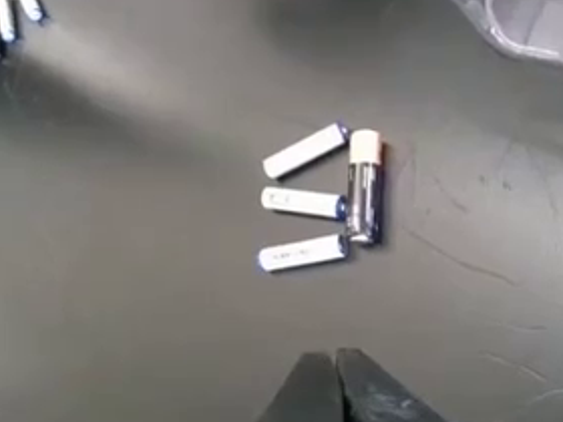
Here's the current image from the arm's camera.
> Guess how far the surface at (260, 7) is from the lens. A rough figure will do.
14 in
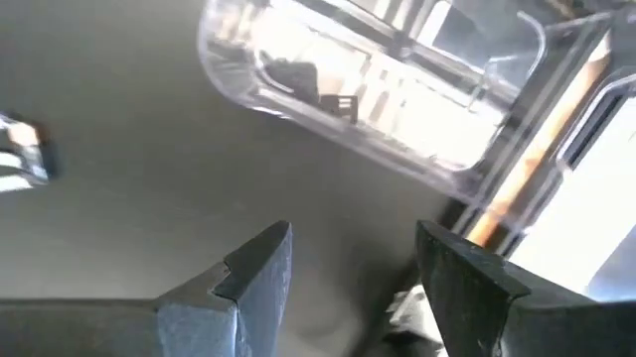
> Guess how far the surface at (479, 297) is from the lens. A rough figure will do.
3 in
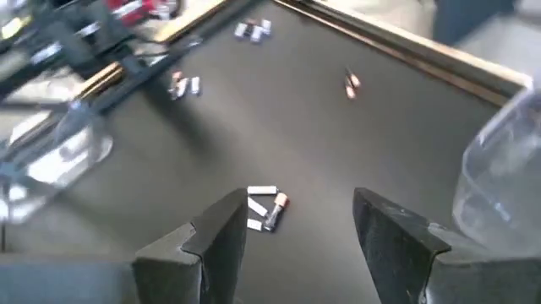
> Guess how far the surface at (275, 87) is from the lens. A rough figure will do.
19 in
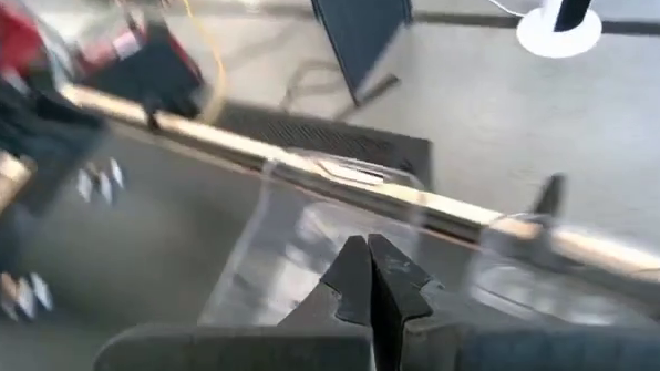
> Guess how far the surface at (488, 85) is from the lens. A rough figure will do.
60 in
